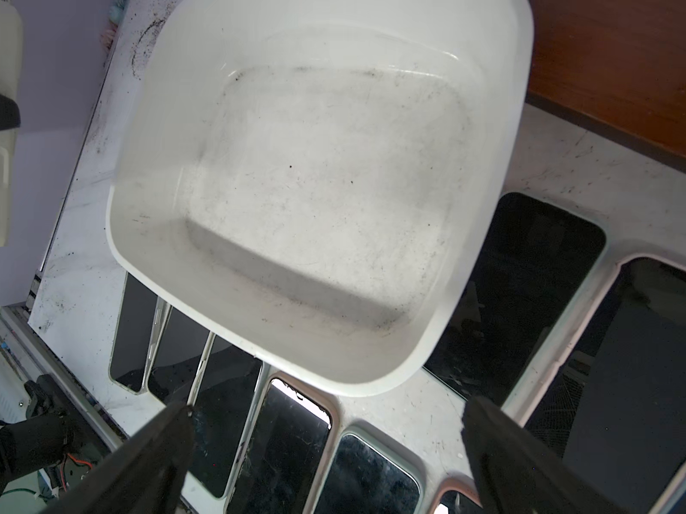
Q: Tell me how much farther the gripper must advance to line up with the white storage box located at <325, 122>.
A: 10.4 inches
Q: Which one, up or down in the camera frame, makes the tool point straight at the white storage box located at <325, 122>?
A: Up
